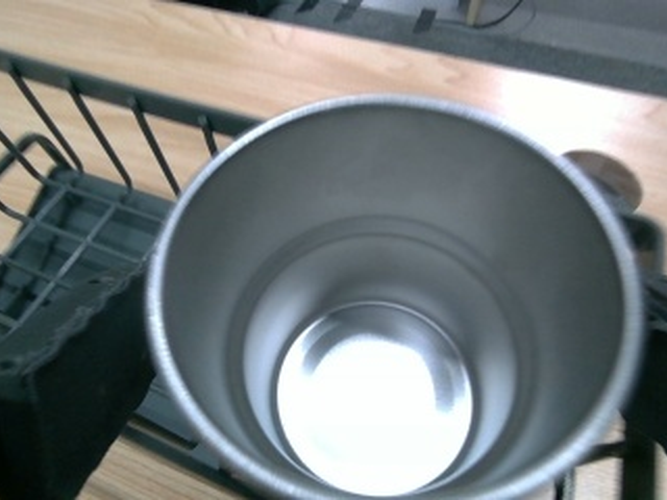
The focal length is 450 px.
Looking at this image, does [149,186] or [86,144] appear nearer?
[149,186]

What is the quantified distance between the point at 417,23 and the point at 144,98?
4.584ft

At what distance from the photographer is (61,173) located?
21.3cm

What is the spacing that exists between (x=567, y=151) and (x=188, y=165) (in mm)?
220

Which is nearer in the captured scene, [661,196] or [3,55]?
[3,55]

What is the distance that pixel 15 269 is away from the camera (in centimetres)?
19.4

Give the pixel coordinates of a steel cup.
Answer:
[392,303]

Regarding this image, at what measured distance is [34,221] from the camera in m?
0.194

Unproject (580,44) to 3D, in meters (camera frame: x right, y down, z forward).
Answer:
(0.700, -0.582, 1.274)

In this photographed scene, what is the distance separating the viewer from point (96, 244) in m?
0.186

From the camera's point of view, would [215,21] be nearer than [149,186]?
No

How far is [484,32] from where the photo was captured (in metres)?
1.318

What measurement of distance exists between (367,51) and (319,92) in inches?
2.12

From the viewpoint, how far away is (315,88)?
0.988ft

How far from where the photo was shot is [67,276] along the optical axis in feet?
0.642

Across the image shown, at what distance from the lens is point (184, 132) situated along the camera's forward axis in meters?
0.284

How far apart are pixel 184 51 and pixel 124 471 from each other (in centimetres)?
28.0

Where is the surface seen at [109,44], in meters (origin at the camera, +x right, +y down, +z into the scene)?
(-0.169, -0.155, 0.339)
